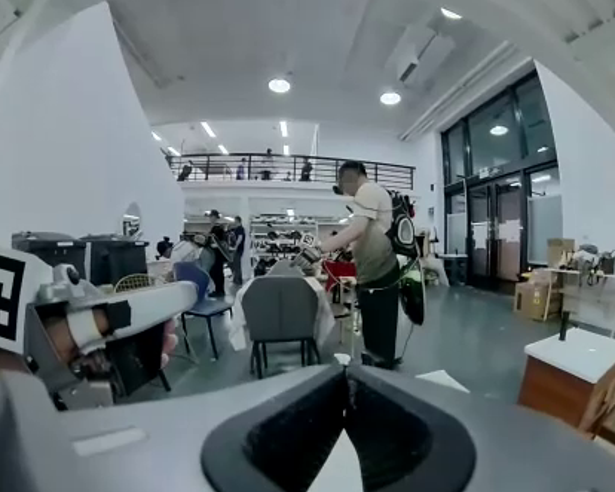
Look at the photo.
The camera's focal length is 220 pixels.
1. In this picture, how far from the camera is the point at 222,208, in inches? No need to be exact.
Maybe 251 inches.
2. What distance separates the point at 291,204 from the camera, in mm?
6723 millimeters.
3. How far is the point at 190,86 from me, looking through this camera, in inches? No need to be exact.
It's roughly 222 inches from the lens.
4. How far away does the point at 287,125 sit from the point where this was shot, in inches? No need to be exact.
Depth: 293 inches.
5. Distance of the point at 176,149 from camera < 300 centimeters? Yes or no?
no
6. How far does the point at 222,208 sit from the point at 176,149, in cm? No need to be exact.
382 centimeters or so.
